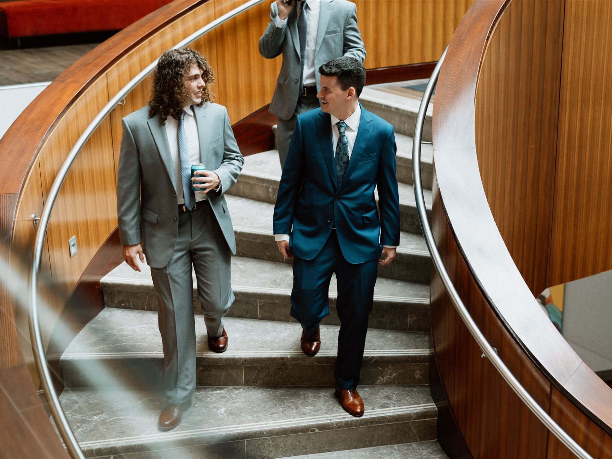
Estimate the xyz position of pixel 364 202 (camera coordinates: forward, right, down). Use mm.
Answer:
(2935, 245, -115)

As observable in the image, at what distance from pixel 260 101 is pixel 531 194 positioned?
201cm

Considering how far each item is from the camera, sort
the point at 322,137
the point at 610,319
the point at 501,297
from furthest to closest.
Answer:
the point at 610,319 → the point at 322,137 → the point at 501,297

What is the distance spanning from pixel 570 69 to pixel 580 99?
174 millimetres

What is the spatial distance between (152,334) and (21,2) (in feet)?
9.50

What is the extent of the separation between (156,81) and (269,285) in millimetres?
1294

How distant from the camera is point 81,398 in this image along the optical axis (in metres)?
3.21

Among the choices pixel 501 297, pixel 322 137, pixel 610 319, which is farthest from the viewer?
pixel 610 319

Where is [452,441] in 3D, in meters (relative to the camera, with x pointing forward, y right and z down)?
(3.05, 0.65, 0.93)

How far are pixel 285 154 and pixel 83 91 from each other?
114 cm

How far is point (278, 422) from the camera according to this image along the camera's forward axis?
10.1ft

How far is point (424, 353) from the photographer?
3362mm

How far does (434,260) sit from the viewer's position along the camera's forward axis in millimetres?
2598

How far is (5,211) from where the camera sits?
240 cm

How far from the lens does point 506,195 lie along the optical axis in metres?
3.51

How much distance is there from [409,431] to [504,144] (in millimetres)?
1460

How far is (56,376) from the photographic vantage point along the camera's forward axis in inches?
116

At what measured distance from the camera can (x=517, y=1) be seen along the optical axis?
3.35 meters

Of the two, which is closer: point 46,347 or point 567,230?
point 46,347

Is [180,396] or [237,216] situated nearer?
[180,396]

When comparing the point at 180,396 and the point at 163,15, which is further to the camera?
the point at 163,15

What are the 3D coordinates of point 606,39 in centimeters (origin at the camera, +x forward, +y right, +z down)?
(371, 161, -102)

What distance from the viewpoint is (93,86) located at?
11.3ft
